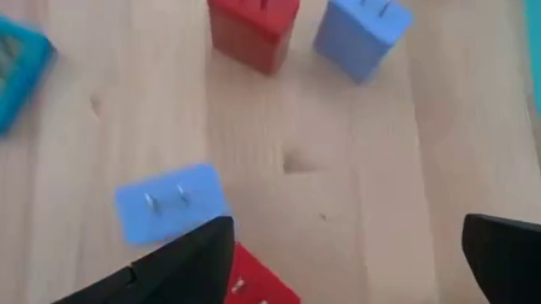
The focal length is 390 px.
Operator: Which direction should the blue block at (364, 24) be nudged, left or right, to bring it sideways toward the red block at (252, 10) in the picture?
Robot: left
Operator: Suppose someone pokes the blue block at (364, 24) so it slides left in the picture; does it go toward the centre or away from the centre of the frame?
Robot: toward the centre
